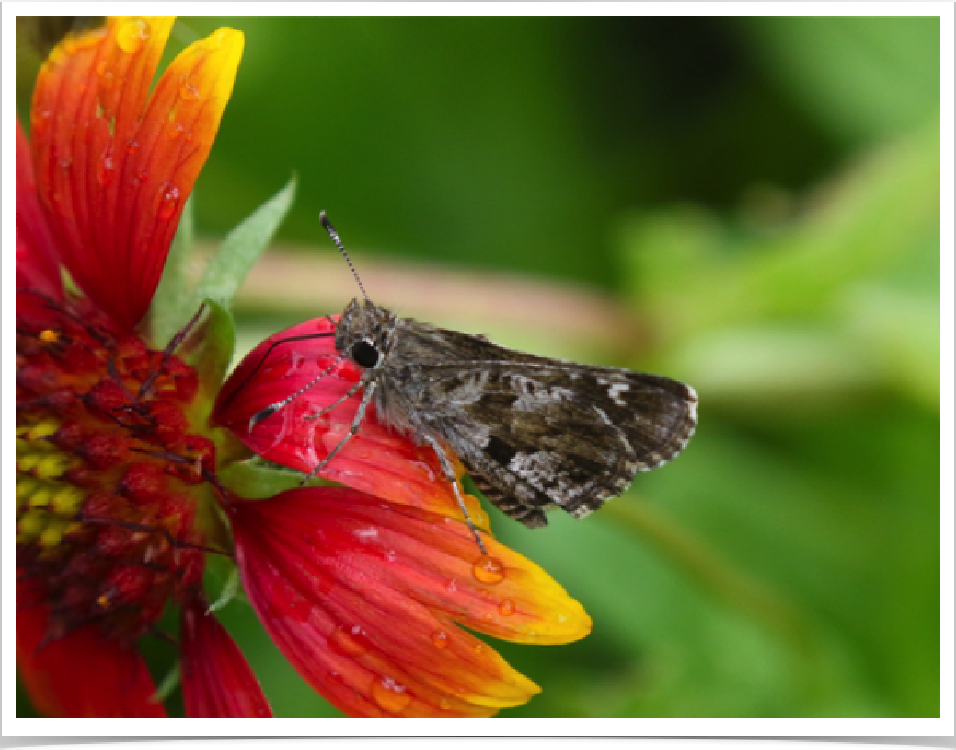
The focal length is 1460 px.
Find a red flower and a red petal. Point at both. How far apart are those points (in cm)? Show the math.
Red flower: at (179, 464), depth ≈ 6.7 cm
Red petal: at (392, 602), depth ≈ 6.3 cm
Difference in the image plane ≈ 1.2 cm
Depth difference = 6.7 − 6.3 = 0.4 cm
Straight-line distance = √(difference in the image plane² + depth difference²) = √(1.2² + 0.4²) = 1.3 cm
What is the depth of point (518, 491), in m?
0.068
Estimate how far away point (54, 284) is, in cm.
7.3
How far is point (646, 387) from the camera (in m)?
0.066
